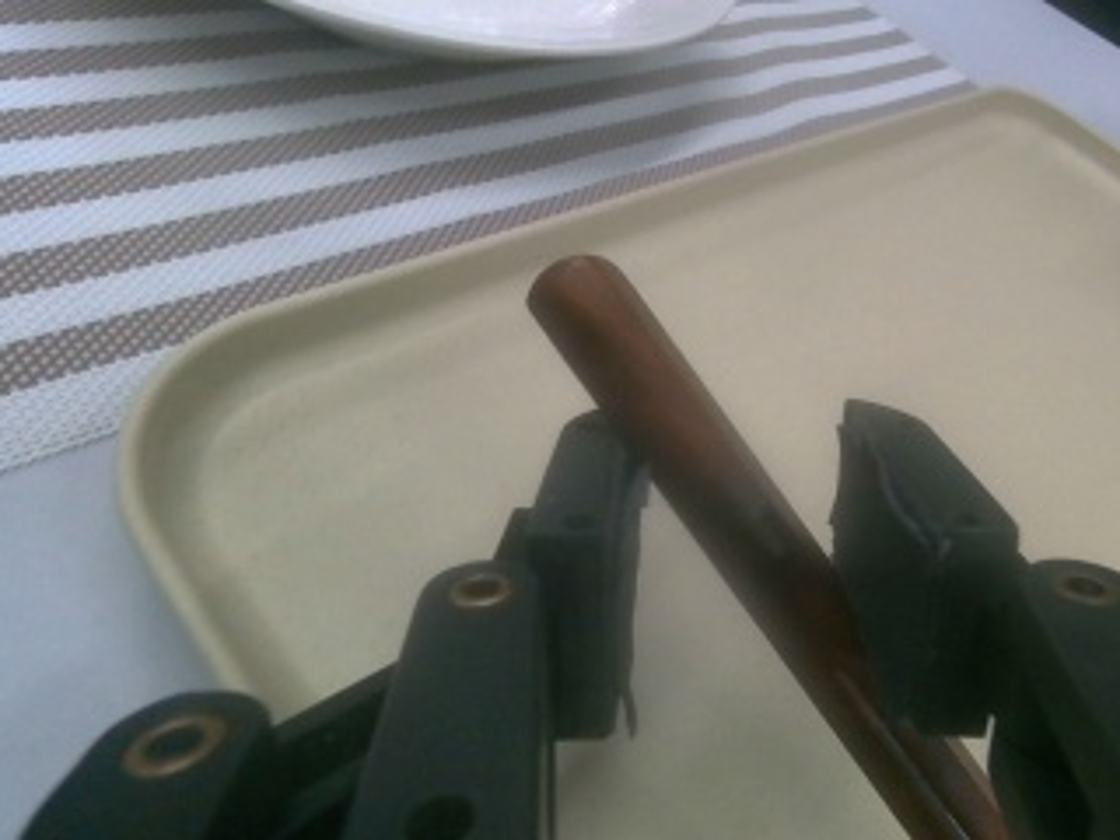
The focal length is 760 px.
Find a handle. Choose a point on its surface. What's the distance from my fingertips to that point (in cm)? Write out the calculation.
Where the fingertips would meet: at (734, 463), depth ≈ 11.2 cm
Handle: at (694, 435), depth ≈ 8.8 cm
Forward = object depth - fingertip depth = 8.8 - 11.2 = -2.4 cm
Right of the fingertips ≈ -0.7 cm
Down from the fingertips ≈ -0.5 cm
Distance = sqrt(forward^2 + right^2 + down^2) = sqrt((-2.4)^2 + (-0.7)^2 + (-0.5)^2) = 2.5 cm
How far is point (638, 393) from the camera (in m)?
0.087
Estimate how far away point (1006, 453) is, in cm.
19.4
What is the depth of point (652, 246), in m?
0.200
